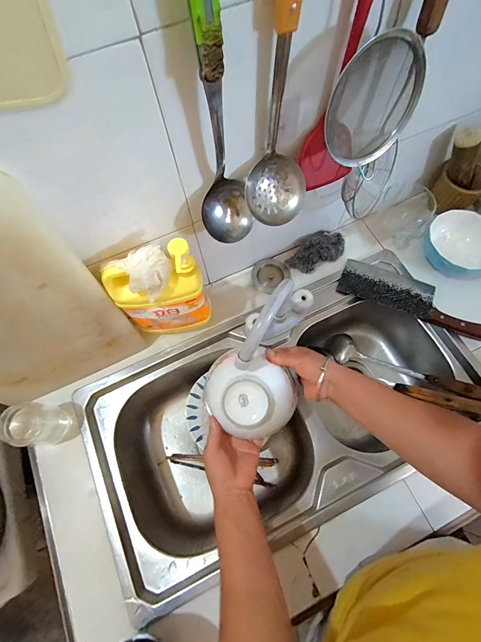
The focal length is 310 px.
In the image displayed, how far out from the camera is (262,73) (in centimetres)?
33.6

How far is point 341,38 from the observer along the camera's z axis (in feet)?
1.11

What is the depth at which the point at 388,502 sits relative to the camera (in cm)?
52.3

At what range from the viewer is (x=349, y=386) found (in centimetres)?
43.0

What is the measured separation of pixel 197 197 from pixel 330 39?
23.8cm

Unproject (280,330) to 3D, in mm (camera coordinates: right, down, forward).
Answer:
(81, 20, 624)

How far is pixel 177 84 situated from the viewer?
313 millimetres

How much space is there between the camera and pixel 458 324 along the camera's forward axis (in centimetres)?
59.3

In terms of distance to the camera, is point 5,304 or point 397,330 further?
point 397,330

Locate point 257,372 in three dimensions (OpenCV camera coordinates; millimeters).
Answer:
(24, 72, 430)

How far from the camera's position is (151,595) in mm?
498

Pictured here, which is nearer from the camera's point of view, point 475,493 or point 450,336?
point 475,493

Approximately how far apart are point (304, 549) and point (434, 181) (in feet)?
2.49

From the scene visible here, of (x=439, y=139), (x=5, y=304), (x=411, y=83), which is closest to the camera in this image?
(x=411, y=83)

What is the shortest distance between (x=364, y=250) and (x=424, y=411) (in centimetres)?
42.7

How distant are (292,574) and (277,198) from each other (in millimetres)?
597

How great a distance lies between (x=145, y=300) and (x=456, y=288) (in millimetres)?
682

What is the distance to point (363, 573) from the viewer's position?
0.46 m

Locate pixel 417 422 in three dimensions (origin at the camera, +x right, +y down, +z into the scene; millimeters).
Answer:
(219, 126, 378)

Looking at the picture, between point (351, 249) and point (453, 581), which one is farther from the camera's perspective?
point (351, 249)

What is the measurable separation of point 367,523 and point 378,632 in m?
0.28

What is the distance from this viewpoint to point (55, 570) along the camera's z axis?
514 mm

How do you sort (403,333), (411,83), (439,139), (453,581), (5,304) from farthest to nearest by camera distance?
(403,333) > (439,139) > (5,304) > (411,83) > (453,581)
